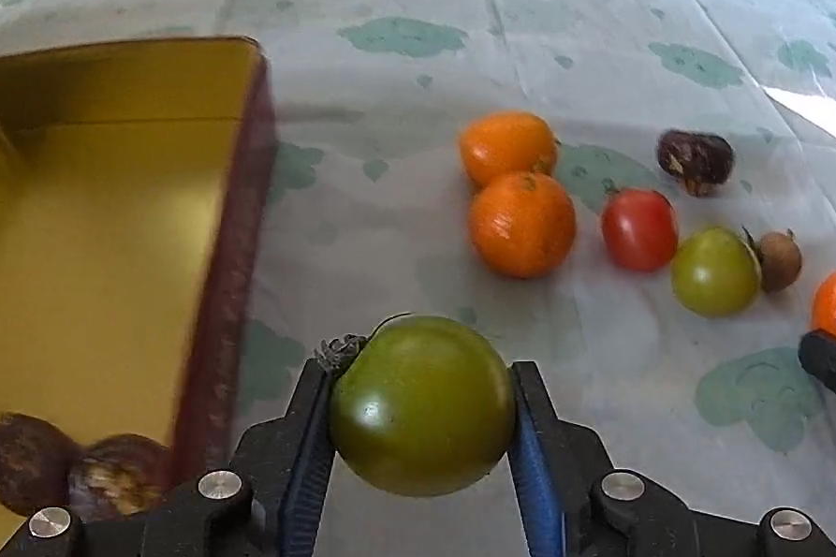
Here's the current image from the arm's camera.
Does a leftward nudge carry the red tomato at column 641, row 236 toward the centre or away from the centre of the image?
toward the centre
Towing the green tomato at column 423, row 404 and the red tomato at column 641, row 236 away from the lens together, is the green tomato at column 423, row 404 the trailing one?
yes
A point one quarter of the way from the red tomato at column 641, row 236 toward the green tomato at column 423, row 404 lies on which side of the red tomato at column 641, row 236, left or right?
left
